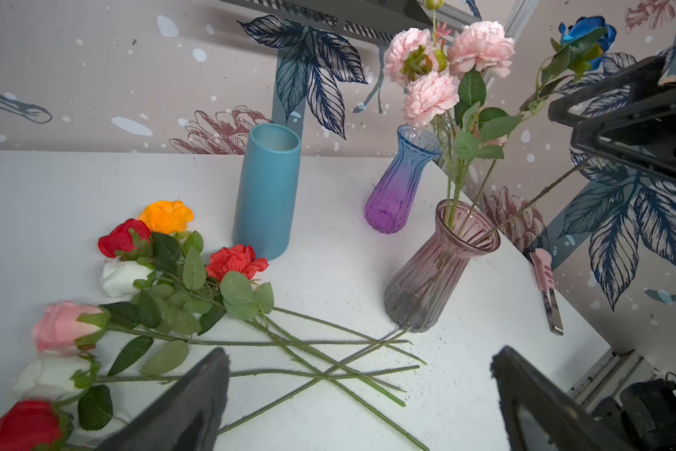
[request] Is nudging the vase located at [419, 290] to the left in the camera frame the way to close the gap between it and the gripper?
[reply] Yes
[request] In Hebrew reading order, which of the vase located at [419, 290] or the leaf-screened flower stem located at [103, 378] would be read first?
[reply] The vase
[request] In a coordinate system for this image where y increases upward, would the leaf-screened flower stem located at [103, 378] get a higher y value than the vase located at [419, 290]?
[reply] No
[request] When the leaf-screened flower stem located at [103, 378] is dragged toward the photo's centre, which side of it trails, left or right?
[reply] Left
